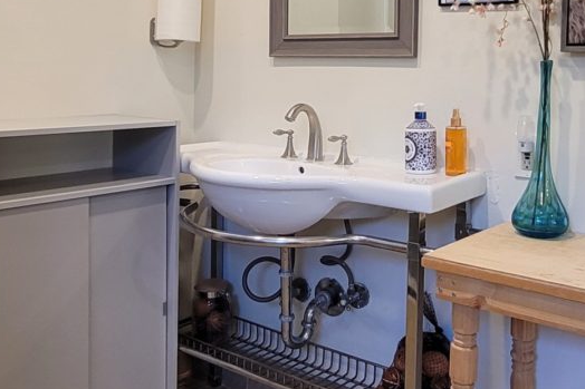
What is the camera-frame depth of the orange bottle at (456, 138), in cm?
169.3
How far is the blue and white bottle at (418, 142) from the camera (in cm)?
169.8
